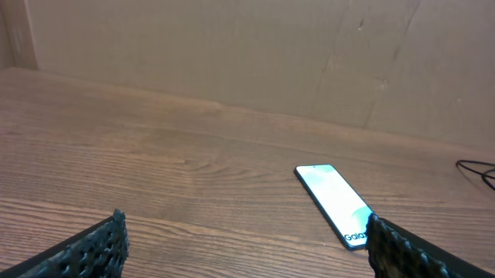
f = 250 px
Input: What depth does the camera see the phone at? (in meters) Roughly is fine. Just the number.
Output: 0.35
